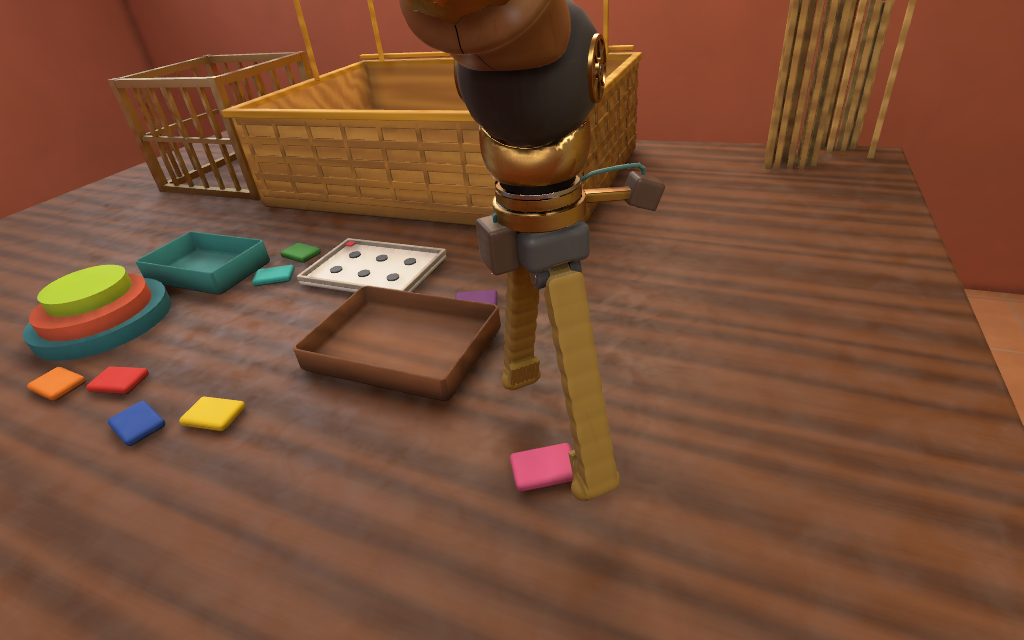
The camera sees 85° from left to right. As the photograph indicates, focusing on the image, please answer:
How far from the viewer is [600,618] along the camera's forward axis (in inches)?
16.75

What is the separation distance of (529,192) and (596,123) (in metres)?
0.64

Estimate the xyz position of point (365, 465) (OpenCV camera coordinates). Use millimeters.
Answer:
(-150, 149, 575)

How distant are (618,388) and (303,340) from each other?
0.40 metres

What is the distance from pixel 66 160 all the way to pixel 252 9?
107.4cm

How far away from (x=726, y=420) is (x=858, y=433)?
0.12 meters

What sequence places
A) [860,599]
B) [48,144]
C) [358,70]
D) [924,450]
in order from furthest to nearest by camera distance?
[48,144] → [358,70] → [924,450] → [860,599]

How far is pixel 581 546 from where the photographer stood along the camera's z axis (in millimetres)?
477

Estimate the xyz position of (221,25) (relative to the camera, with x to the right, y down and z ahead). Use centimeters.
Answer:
(-128.4, -130.1, 247.9)

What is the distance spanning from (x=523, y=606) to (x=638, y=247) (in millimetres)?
613

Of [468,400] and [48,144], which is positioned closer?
[468,400]

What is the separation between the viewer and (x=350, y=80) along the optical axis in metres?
1.41

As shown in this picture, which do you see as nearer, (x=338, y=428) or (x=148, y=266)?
(x=338, y=428)

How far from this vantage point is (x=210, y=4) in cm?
244.0

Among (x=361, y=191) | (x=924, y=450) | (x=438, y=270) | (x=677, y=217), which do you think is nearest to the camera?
(x=924, y=450)

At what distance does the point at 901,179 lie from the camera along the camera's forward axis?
1031 mm

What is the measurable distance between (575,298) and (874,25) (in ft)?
3.39

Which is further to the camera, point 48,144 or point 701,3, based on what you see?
point 48,144

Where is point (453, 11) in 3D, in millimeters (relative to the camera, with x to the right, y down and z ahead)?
(-27, -141, 257)

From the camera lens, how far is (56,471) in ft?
2.00

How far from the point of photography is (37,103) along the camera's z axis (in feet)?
7.74

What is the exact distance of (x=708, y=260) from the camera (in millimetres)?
853

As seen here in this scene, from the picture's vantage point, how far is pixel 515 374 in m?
0.58
